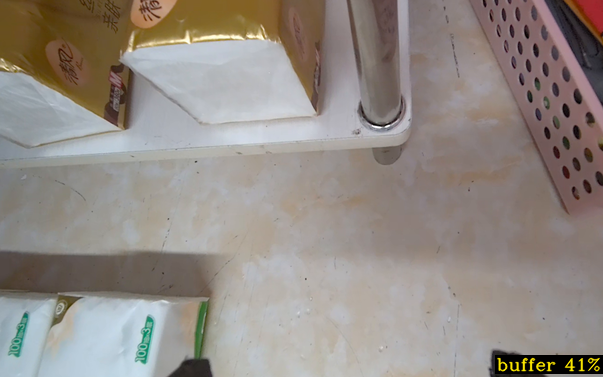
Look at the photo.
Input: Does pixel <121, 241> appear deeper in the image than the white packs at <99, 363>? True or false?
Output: True.
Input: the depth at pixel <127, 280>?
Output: 11.8 in.
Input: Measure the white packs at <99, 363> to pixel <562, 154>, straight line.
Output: 13.3 in.
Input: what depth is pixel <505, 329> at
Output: 7.6 in.
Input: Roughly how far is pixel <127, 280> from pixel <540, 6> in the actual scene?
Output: 14.6 in.
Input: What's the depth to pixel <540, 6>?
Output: 6.6 in.
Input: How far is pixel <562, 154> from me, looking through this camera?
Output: 7.4 in.
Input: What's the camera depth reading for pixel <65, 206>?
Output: 13.6 in.
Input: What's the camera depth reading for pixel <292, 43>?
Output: 6.5 in.
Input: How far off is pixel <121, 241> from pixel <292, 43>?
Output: 9.8 in.
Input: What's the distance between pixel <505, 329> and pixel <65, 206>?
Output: 16.2 in.
